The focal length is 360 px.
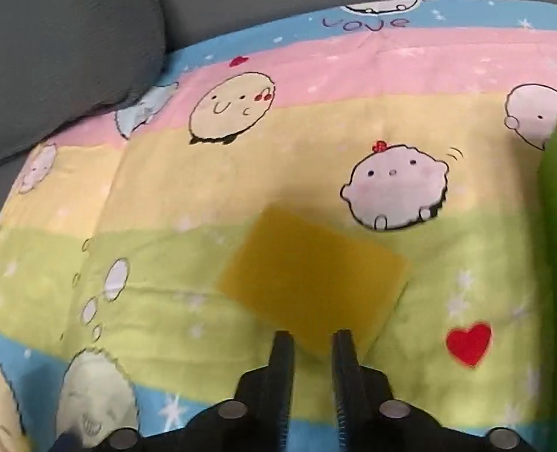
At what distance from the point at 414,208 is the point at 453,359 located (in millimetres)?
96

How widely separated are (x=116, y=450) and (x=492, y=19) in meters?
0.445

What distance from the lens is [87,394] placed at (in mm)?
233

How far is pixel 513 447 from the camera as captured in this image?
55mm

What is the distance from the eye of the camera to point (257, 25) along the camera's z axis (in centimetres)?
43.6

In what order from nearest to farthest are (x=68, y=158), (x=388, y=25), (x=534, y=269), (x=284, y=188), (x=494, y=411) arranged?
(x=494, y=411), (x=534, y=269), (x=284, y=188), (x=388, y=25), (x=68, y=158)

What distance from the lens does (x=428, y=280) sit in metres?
0.186

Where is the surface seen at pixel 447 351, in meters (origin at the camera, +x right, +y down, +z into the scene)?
(0.087, 0.065, 0.163)

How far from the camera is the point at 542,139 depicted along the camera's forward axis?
20.0cm

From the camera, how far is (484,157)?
0.212 m

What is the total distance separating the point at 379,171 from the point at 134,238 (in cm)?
20.4

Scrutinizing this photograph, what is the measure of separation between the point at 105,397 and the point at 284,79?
1.051ft

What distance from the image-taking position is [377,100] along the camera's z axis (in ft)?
0.891

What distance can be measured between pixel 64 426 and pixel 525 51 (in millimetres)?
535

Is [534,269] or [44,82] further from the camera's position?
[44,82]

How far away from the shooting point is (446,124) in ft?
0.777

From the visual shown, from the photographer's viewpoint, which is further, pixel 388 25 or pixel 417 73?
pixel 388 25

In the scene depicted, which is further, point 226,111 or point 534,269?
point 226,111

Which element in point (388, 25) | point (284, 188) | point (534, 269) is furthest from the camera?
point (388, 25)

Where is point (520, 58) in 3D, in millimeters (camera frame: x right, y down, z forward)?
(216, -161, 247)

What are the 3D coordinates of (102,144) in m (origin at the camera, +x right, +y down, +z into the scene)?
(-0.216, -0.101, 0.393)

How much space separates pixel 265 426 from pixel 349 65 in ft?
1.030

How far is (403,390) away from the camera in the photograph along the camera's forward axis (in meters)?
0.163
